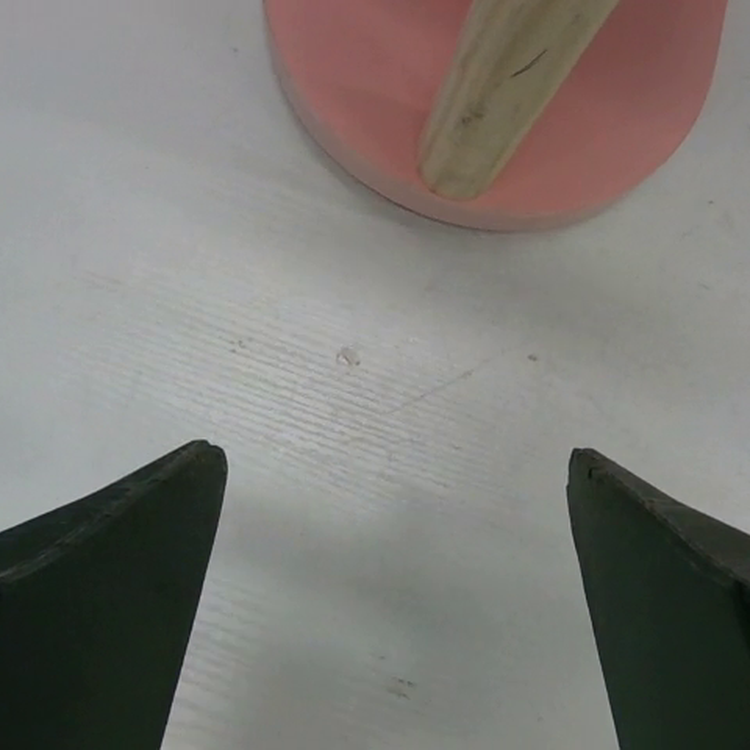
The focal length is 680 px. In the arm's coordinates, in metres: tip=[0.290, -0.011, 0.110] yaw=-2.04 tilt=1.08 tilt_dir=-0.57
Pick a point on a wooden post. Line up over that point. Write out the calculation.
Wooden post: at (527, 38)
Spot straight below the gripper: (354, 479)
Offset right in the image ≈ 0.027 m
Offset up in the image ≈ 0.095 m
Image right, in the arm's axes = (cos(yaw), sin(yaw)) = (cos(-2.04), sin(-2.04)) = (-0.452, -0.892)
Image up, in the arm's axes = (-sin(yaw), cos(yaw)) = (0.892, -0.452)
Move = offset right × image right + offset up × image up = 0.027 × (-0.452, -0.892) + 0.095 × (0.892, -0.452) = (0.073, -0.067) m
Target = tip + move = (0.290, -0.011) + (0.073, -0.067) = (0.363, -0.078) m
Distance to move = √(0.073² + (-0.067)²) = 0.099 m
Lined up before moving (within 0.02 m)? 0.099 ≥ 0.02, so no
